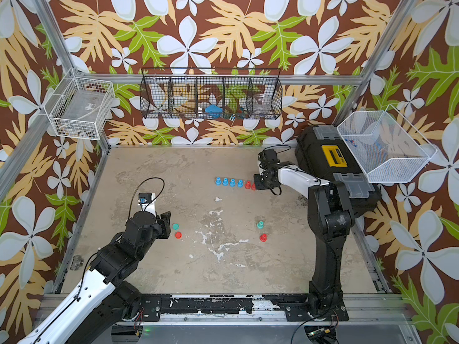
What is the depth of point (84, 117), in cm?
83.0
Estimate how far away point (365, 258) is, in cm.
89.1
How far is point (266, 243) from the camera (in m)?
0.907
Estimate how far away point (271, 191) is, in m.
0.916
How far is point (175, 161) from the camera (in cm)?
117.9
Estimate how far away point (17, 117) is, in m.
0.669
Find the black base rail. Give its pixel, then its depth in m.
(290, 307), 0.757 m
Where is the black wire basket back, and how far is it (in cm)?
(176, 94), 100.2 cm
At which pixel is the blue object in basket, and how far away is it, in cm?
(213, 110), 96.4 cm
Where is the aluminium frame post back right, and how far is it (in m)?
(370, 71), 0.911 m
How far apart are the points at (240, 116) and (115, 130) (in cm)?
66.0
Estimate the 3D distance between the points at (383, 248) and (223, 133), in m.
0.831
